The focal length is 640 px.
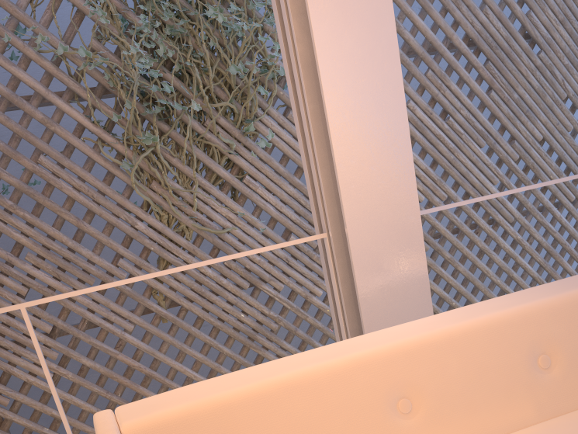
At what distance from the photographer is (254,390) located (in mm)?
768

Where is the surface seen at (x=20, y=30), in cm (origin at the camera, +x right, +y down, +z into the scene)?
(-91, -58, 265)

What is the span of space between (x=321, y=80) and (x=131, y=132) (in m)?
1.56

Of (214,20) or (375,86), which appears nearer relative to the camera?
(375,86)

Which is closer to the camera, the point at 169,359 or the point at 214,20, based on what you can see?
the point at 169,359

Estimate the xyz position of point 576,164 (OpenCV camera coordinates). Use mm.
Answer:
(1489, -253, 3607)

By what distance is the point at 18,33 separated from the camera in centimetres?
265

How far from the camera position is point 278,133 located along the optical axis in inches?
115

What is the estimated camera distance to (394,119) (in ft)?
4.11

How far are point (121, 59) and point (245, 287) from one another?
0.89 meters

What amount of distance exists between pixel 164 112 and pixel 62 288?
2.49 feet

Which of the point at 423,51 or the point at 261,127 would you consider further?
the point at 423,51

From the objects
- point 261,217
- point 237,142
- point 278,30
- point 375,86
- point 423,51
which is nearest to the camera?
point 375,86

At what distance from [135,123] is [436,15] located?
55.9 inches

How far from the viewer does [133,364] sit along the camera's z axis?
256 cm

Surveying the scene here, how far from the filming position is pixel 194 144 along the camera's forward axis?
2.78 m

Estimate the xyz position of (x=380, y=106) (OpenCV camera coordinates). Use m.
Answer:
(0.16, -0.17, 1.25)

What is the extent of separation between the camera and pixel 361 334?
130 centimetres

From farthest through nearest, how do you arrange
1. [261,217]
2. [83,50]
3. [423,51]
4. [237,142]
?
1. [261,217]
2. [423,51]
3. [237,142]
4. [83,50]

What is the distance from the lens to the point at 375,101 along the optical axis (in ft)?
4.08

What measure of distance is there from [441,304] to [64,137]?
1.81 metres

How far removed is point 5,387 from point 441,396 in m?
2.03

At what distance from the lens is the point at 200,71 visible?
279cm
